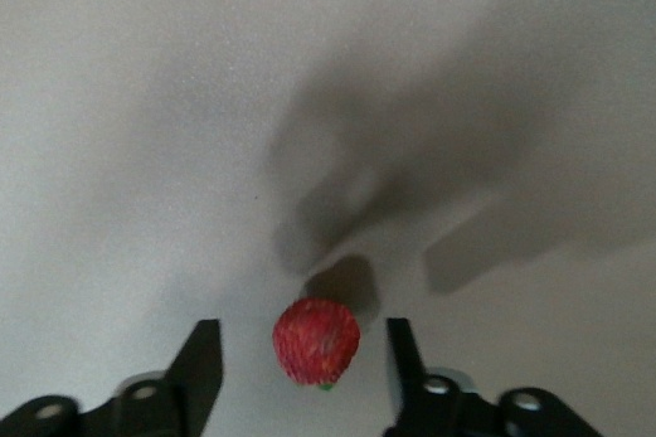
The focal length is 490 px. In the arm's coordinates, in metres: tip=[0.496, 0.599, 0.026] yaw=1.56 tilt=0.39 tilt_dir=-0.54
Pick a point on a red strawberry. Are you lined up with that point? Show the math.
Red strawberry: at (316, 334)
Going straight down, the gripper lands at: (303, 340)
Offset right in the picture ~ 0.006 m
Offset up in the picture ~ 0.009 m
Picture right, in the arm's axes = (cos(yaw), sin(yaw)) = (cos(1.56), sin(1.56)) = (0.011, 1.000)
Picture up, in the arm's axes = (-sin(yaw), cos(yaw)) = (-1.000, 0.011)
Move = offset right * picture right + offset up * picture up = 0.006 * (0.011, 1.000) + 0.009 * (-1.000, 0.011) = (-0.009, 0.006) m
New position = tip + move = (0.496, 0.599) + (-0.009, 0.006) = (0.487, 0.605) m
Length of the move = sqrt((-0.009)**2 + 0.006**2) = 0.011 m
Lined up (within 0.02 m)? 0.011 < 0.02, so yes
